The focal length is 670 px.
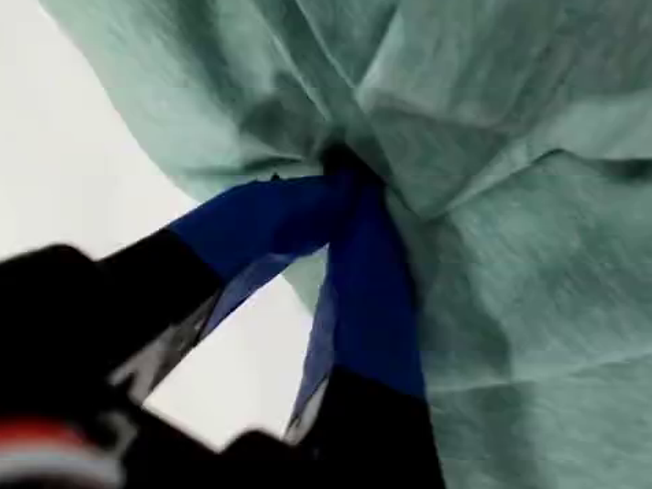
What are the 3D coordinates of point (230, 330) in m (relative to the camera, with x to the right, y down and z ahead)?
(-0.031, 0.028, 0.221)

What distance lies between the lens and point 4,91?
244mm

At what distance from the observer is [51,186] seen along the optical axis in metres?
0.245

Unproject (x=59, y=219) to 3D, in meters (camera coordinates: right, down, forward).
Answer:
(-0.097, -0.009, 0.247)

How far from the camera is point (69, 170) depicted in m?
0.238

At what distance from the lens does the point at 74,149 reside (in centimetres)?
23.4

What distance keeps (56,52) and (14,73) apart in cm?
2.4

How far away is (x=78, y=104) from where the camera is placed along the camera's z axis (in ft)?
0.749

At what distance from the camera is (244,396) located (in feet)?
0.737

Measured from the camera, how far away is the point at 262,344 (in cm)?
21.6

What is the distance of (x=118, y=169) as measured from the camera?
22.6cm

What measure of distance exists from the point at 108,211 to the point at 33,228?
0.041m

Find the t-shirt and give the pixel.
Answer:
(565, 165)

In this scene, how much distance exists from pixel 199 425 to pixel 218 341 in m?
0.034
